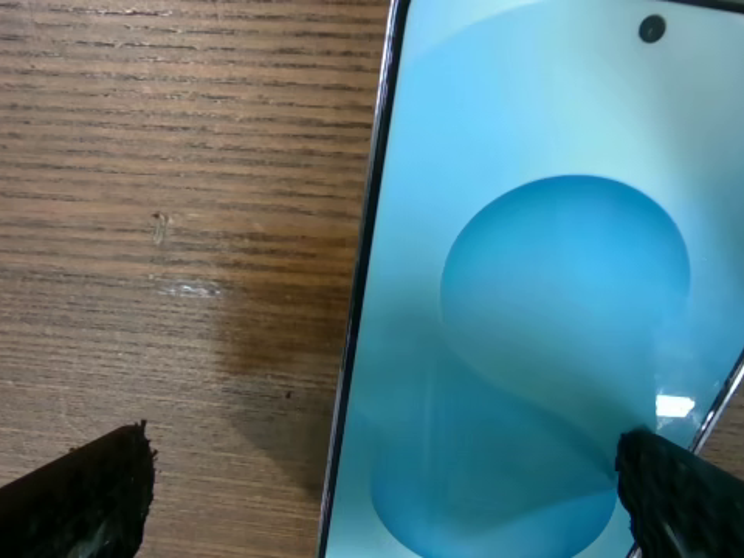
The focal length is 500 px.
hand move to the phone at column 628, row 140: Right 3.6 centimetres, up 5.8 centimetres, forward 0.6 centimetres.
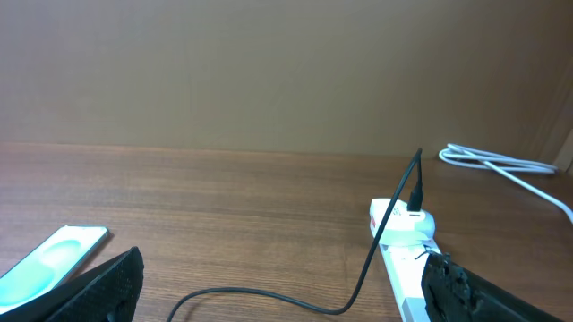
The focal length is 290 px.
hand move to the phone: Left 26.6 centimetres, down 17.1 centimetres, forward 16.3 centimetres.
